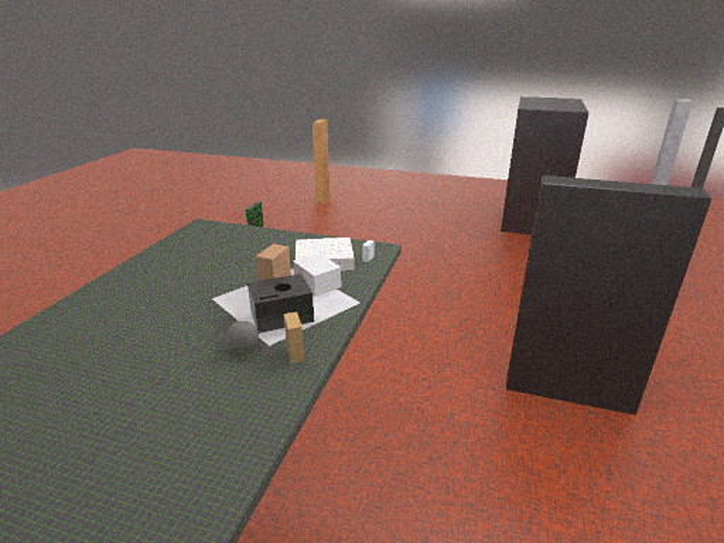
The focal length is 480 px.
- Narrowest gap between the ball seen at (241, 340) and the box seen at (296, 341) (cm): 6
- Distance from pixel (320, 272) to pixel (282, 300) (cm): 18
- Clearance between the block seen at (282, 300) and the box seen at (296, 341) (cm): 7
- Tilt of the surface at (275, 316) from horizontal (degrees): 90
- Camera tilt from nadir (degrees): 62
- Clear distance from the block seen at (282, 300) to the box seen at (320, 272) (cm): 3
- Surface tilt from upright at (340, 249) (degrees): 90
